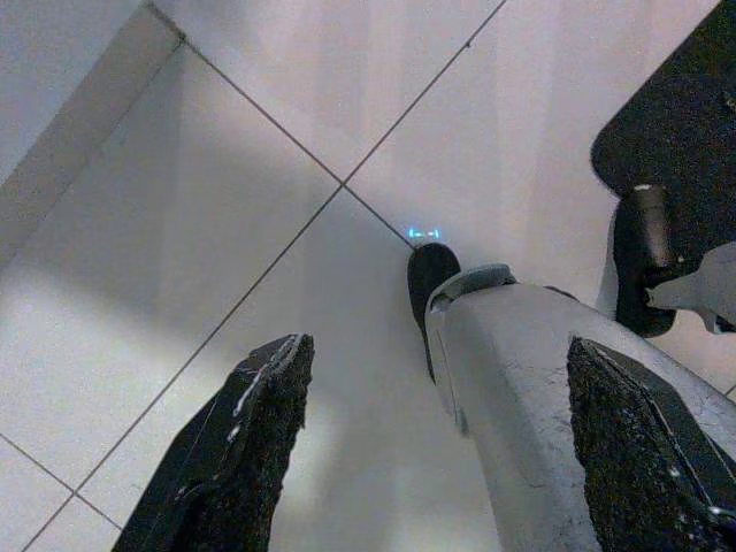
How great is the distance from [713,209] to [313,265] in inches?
20.58

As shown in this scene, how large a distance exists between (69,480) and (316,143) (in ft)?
1.88

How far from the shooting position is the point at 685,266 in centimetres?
54.0

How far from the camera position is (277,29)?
0.57 m

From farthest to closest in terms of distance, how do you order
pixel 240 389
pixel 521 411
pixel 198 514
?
1. pixel 521 411
2. pixel 240 389
3. pixel 198 514

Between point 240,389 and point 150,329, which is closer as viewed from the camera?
point 240,389

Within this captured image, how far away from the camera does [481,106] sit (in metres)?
0.59

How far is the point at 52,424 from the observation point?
63.5 centimetres

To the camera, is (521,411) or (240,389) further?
(521,411)

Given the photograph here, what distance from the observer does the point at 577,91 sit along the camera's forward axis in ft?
1.96

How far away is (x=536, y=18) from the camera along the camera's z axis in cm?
58.4

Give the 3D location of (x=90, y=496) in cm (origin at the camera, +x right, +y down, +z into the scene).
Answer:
(-38.5, 30.2, 63.6)

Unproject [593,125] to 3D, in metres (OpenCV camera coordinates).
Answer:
(0.286, -0.192, 0.601)

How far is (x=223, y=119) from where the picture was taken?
0.59m

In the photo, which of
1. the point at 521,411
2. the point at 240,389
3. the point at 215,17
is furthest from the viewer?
the point at 215,17

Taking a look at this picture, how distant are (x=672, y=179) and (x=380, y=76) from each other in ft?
1.29

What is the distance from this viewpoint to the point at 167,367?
0.63 m

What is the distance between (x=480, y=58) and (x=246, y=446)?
2.003 ft

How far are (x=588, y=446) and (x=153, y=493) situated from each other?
0.279ft

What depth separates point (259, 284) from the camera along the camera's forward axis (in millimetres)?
615

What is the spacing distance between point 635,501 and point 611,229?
60.8 centimetres

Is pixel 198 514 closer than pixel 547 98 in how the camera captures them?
Yes

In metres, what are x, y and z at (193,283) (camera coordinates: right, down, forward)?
(-0.233, 0.011, 0.613)
